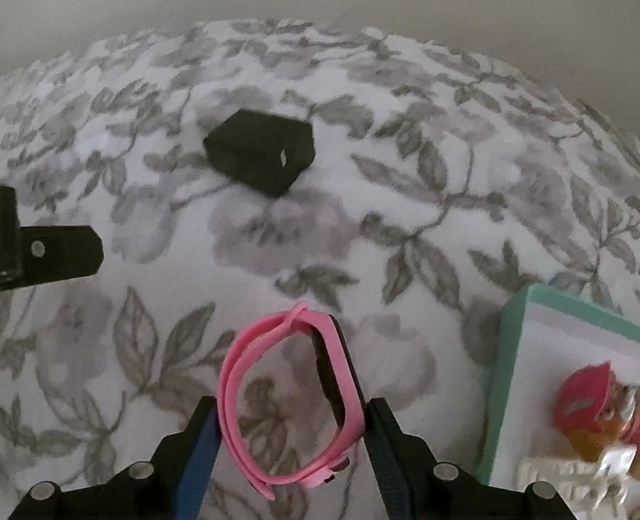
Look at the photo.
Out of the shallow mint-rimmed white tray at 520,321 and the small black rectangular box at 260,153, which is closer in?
the shallow mint-rimmed white tray

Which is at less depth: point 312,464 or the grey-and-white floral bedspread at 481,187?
point 312,464

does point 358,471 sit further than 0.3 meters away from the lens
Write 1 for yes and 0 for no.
0

